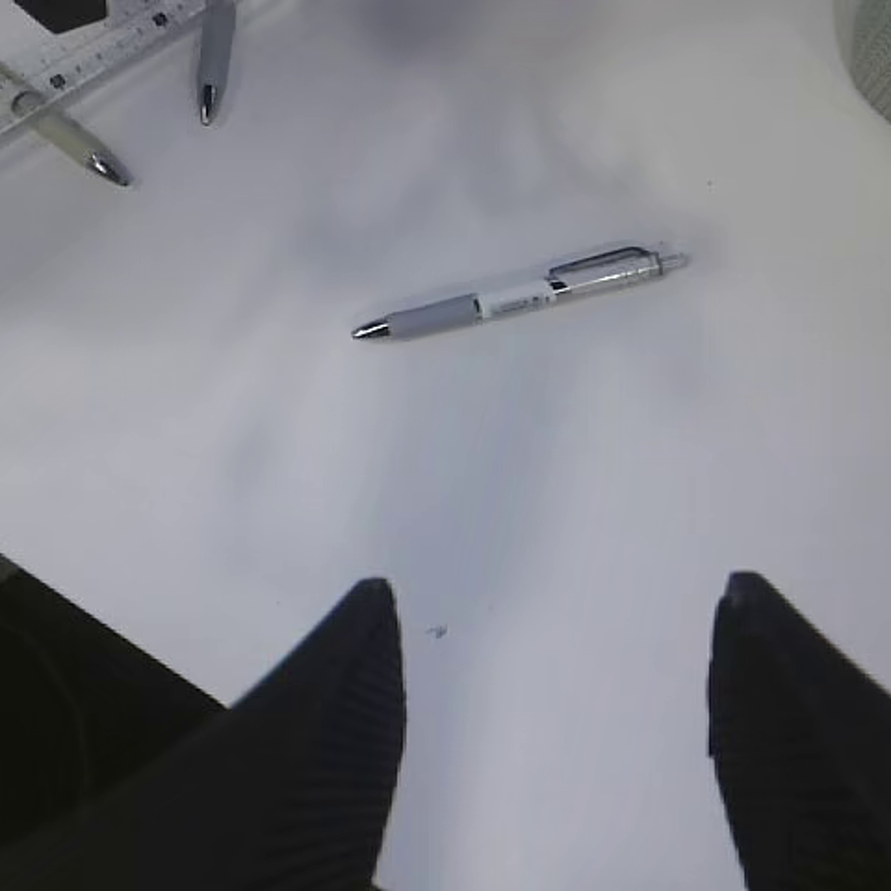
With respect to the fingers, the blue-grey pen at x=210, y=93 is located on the left.
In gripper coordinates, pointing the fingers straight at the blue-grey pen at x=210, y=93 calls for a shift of 141 mm left and 34 mm up.
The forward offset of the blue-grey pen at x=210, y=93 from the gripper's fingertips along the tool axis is 320 mm.
